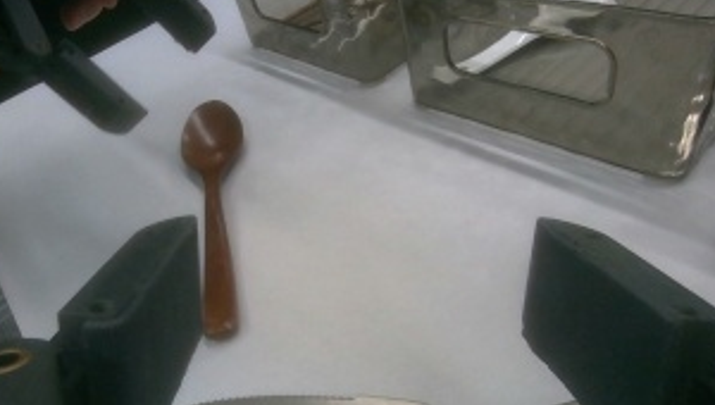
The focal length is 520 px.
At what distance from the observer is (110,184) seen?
325 millimetres

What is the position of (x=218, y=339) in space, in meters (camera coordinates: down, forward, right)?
(0.060, 0.220, -0.061)

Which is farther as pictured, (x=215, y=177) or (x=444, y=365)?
(x=215, y=177)

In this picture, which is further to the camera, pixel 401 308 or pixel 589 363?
pixel 401 308

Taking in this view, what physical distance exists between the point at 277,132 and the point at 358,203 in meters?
0.09

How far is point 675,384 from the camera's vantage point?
0.228 ft

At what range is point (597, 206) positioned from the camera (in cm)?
23.6

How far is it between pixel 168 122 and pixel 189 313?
0.31m

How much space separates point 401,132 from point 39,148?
0.28 meters

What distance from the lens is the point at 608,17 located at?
206 millimetres

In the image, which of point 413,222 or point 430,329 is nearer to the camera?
point 430,329

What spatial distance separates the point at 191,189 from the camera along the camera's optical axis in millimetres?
304

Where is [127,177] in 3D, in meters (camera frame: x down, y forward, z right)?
(-0.016, 0.327, -0.150)

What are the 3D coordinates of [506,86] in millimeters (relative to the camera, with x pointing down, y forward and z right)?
(-57, 262, 72)

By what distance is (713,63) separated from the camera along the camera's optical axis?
19.8 centimetres

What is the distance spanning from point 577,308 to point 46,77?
212mm

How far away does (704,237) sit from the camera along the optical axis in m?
0.21

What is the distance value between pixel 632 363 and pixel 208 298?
7.41 inches

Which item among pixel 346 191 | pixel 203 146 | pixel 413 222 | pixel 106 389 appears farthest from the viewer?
pixel 203 146

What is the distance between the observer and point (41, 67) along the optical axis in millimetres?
200

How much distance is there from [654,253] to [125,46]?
475 millimetres

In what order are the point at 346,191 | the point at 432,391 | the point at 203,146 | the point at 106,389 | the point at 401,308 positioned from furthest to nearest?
the point at 203,146 > the point at 346,191 > the point at 401,308 > the point at 432,391 > the point at 106,389

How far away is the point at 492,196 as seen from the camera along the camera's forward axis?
0.25 meters
